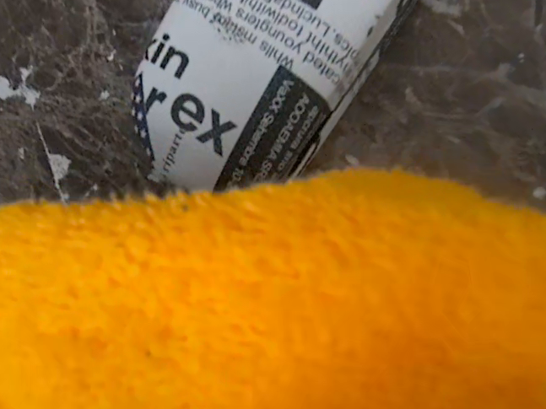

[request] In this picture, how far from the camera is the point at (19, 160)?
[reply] 0.208m
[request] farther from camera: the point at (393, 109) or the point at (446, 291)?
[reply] the point at (393, 109)
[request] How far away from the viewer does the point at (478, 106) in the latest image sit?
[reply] 0.201m
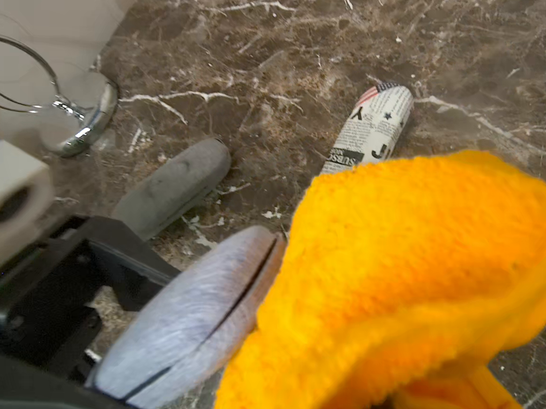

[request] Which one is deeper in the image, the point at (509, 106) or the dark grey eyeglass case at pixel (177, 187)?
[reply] the dark grey eyeglass case at pixel (177, 187)
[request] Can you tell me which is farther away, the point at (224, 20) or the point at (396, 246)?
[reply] the point at (224, 20)
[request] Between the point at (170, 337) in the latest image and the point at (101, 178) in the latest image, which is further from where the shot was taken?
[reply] the point at (101, 178) in the latest image
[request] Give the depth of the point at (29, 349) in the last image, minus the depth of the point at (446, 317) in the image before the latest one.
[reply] 0.133m
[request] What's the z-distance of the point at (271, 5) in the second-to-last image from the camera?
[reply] 0.170m
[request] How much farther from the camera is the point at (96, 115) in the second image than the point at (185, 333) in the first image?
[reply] 0.498m
